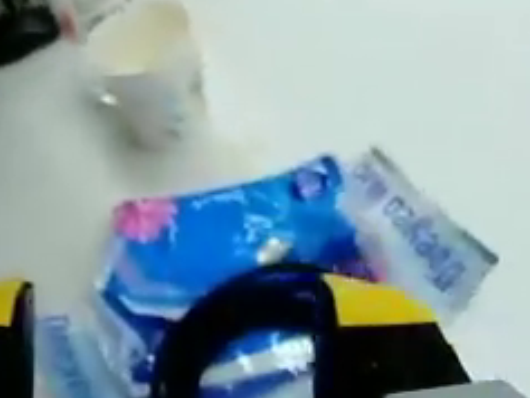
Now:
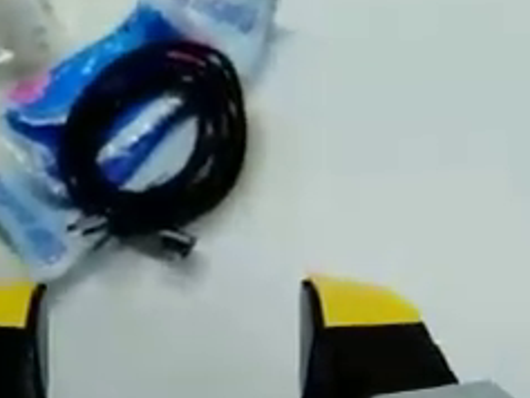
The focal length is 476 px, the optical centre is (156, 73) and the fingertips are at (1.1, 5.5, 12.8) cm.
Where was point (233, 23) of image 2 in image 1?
[432, 267]
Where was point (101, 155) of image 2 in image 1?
[205, 381]
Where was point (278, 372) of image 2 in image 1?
out of view
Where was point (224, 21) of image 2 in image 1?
[423, 259]
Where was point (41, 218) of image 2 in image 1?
out of view
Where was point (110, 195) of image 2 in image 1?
out of view
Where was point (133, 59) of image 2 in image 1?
[274, 282]
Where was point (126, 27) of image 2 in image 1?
[294, 186]
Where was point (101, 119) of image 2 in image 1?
[222, 338]
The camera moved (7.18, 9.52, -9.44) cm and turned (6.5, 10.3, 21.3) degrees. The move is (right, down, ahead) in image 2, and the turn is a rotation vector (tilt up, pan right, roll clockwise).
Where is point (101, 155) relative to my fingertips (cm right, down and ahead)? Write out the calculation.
Same point in image 1: (205, 381)
Lens distortion: too large to triangulate
Estimated depth ≈ 25.9 cm
Right of the camera = (x - centre x) · depth / focal length = (101 - 156) · 25.9 / 476 = -3.0 cm
Down from the camera = (y - centre y) · depth / focal length = (155 - 73) · 25.9 / 476 = 4.5 cm
From the fingertips = (right, down, depth) - fingertips = (-3.0, 4.5, 25.9) - (1.1, 5.5, 12.8) = (-4.1, -1.0, 13.1) cm
Between the fingers? no
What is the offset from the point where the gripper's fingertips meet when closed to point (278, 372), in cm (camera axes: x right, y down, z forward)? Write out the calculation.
Same point in image 1: out of view, so can't triangulate
Estimated depth ≈ 14.9 cm
Right of the camera ≈ 4.6 cm
Down from the camera ≈ 11.2 cm
From the fingertips = (right, down, depth) - fingertips = (4.6, 11.2, 14.9) - (1.1, 5.5, 12.8) = (3.5, 5.7, 2.1) cm
Between the fingers? no
